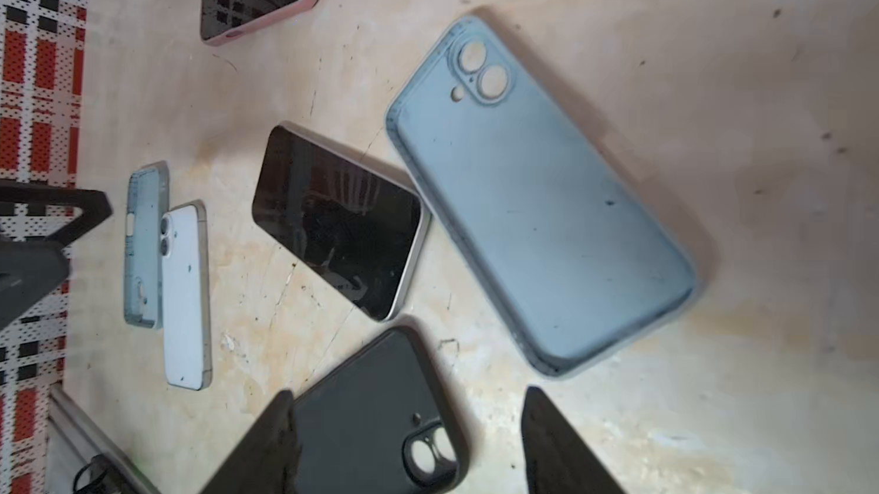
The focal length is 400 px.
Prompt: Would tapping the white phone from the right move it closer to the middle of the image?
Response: no

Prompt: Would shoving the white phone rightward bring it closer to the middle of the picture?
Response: yes

